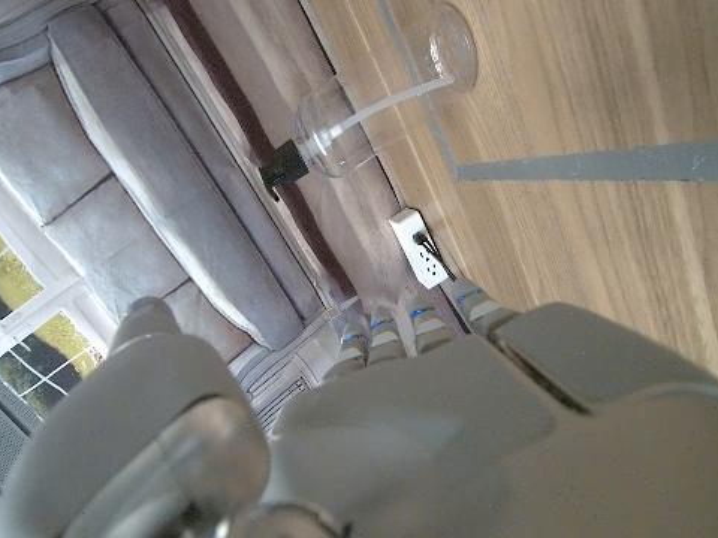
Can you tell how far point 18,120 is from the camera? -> roughly 428 mm
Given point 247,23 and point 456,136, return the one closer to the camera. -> point 456,136
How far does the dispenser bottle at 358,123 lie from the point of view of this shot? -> roughly 280 mm
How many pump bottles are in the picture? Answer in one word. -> One
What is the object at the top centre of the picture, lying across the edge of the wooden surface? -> It is a clear pump bottle with a black top.
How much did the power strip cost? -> The photo can't show that.
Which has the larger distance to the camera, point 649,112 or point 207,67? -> point 207,67
